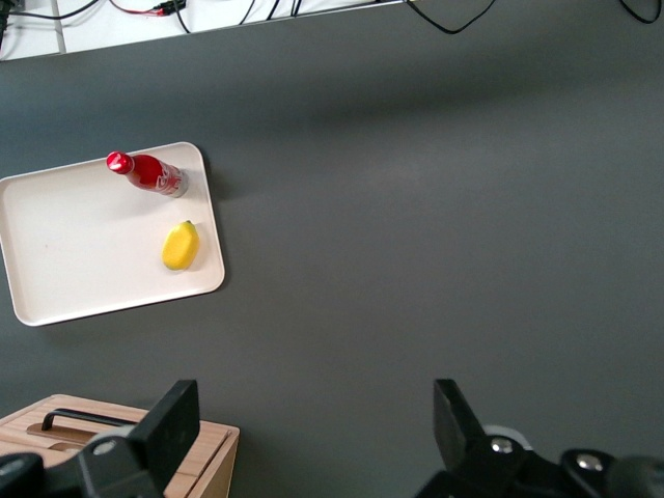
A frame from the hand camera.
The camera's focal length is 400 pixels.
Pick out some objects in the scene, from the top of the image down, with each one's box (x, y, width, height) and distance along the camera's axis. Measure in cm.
- beige tray: [0, 142, 225, 184], 69.3 cm
- red bottle: [107, 151, 81, 46], 56.3 cm
- yellow mango: [162, 220, 37, 51], 64.8 cm
- wooden box: [0, 394, 240, 104], 53.8 cm

